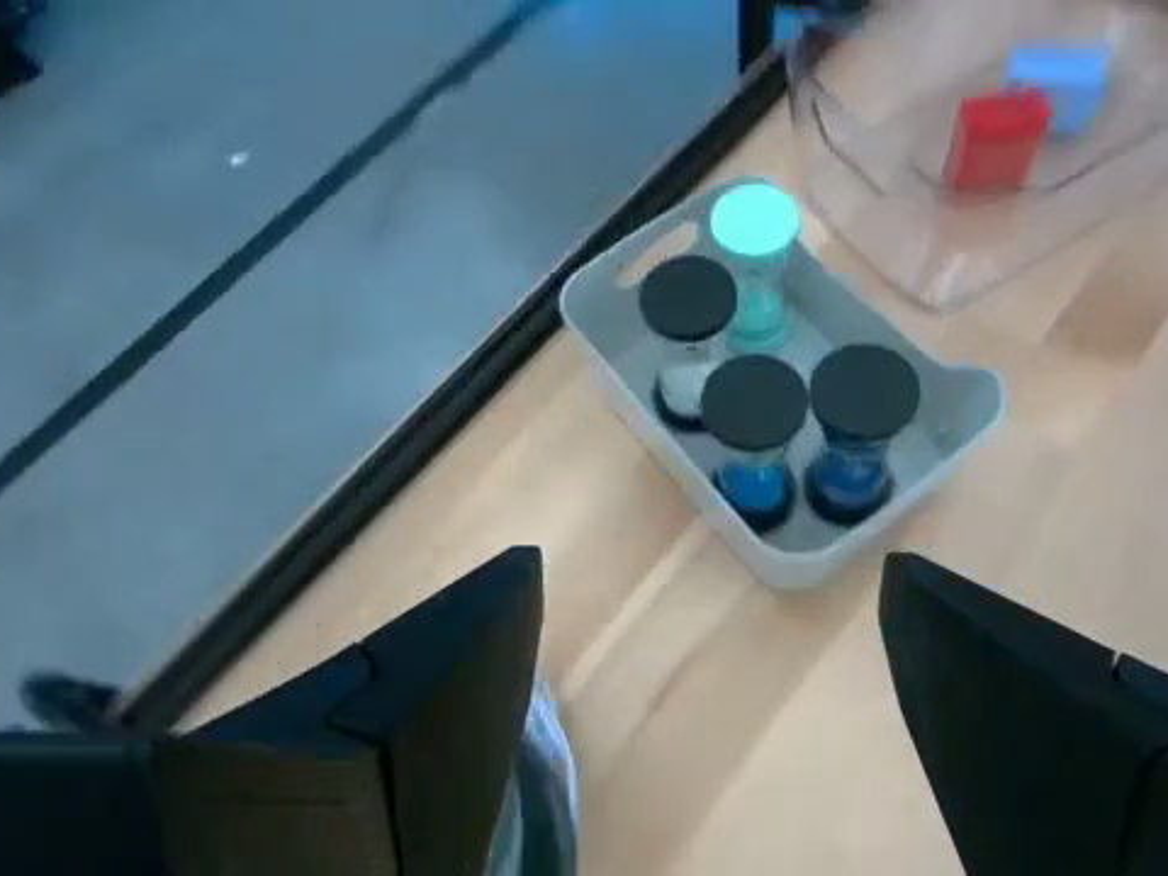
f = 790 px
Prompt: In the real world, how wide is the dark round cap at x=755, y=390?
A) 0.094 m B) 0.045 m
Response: B

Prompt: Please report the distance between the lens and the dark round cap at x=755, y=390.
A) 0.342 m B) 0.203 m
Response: A

